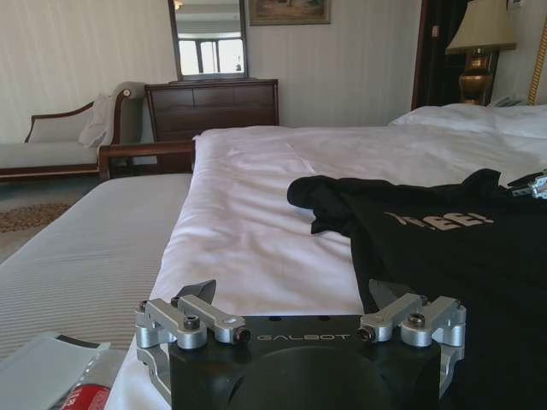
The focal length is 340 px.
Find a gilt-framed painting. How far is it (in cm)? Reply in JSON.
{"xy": [267, 12], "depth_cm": 322.3}
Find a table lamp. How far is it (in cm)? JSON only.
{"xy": [485, 32], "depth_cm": 219.9}
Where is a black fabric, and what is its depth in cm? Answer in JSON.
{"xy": [467, 243], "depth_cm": 43.3}
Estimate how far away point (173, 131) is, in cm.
302.6
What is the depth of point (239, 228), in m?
0.53
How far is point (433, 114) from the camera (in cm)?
168.8
